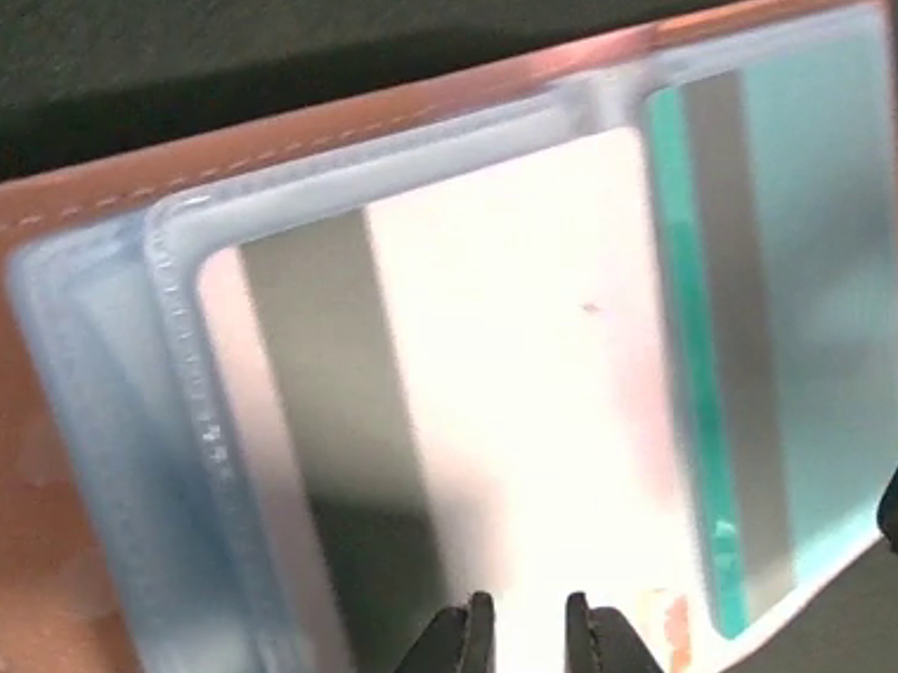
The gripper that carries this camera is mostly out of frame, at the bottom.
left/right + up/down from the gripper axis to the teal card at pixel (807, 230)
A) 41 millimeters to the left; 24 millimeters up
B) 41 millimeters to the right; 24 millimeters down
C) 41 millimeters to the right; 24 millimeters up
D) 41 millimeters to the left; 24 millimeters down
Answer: C
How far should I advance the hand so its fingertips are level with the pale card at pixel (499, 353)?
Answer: 19 millimeters.
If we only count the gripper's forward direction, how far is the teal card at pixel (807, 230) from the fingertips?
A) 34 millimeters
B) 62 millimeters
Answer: B
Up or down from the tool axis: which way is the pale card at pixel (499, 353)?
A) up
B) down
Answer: A
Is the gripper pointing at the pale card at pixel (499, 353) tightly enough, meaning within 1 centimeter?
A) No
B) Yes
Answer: A
